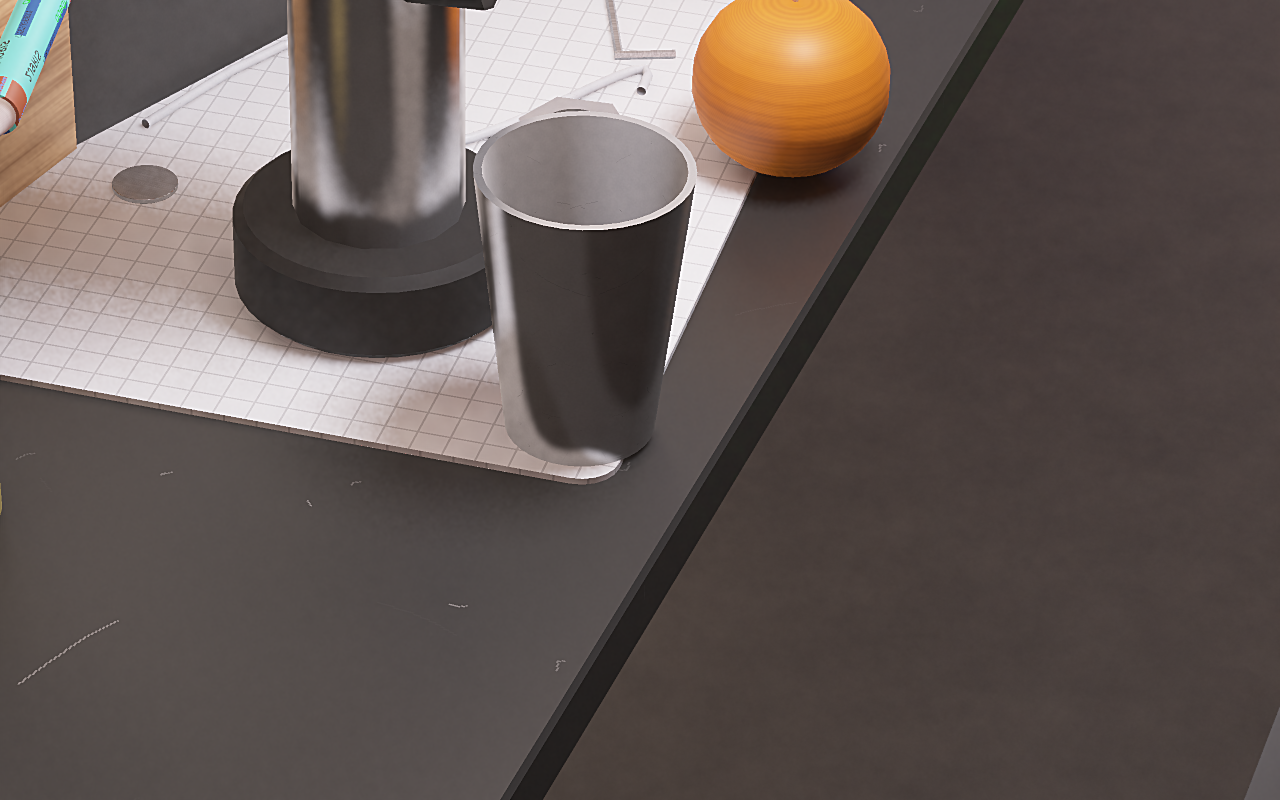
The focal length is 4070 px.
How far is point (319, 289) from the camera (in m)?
1.456
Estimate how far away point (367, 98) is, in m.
1.433
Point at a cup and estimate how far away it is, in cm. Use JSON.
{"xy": [582, 280], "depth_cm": 136.7}
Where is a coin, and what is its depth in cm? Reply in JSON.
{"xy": [145, 184], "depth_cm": 156.2}
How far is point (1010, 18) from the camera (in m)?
1.740
